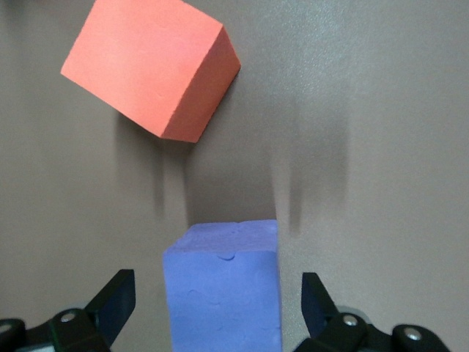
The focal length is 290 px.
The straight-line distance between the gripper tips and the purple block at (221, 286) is 22 mm.
